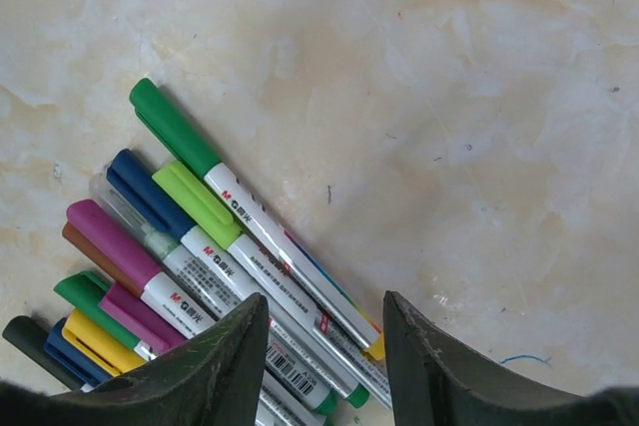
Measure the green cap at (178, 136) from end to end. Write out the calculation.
True size ~ 4.1 cm
Edges: (133, 87), (209, 169)
Size in the image = sqrt((209 - 133)**2 + (169 - 87)**2) = 112 px
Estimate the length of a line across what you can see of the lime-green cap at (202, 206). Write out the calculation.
True size ~ 3.8 cm
Edges: (164, 168), (234, 238)
Size in the image = sqrt((234 - 164)**2 + (238 - 168)**2) = 99 px
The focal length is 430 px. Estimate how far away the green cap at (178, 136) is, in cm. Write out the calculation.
Distance = focal length * true size / size in the image = 430 * 4.1 / 112 = 15.7 cm
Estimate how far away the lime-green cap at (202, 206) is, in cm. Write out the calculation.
Distance = focal length * true size / size in the image = 430 * 3.8 / 99 = 16.5 cm
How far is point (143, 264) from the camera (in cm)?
16.9
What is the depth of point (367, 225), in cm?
17.2
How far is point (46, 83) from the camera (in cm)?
17.4
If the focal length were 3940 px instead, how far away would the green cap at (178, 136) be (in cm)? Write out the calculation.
Distance = focal length * true size / size in the image = 3940 * 4.1 / 112 = 144.2 cm
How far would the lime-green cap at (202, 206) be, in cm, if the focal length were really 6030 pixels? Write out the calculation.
Distance = focal length * true size / size in the image = 6030 * 3.8 / 99 = 231.5 cm
